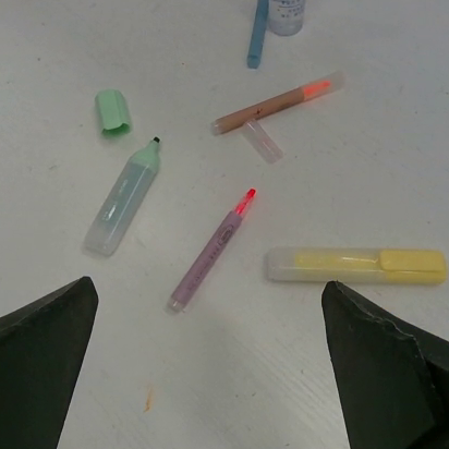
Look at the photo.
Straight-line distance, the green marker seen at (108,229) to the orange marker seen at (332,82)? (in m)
Straight line: 0.224 m.
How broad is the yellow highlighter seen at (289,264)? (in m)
roughly 0.024 m
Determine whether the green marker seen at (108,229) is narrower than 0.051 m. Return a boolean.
True
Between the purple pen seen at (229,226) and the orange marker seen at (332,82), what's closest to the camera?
The purple pen is nearer the lens.
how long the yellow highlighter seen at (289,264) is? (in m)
Approximately 0.117 m.
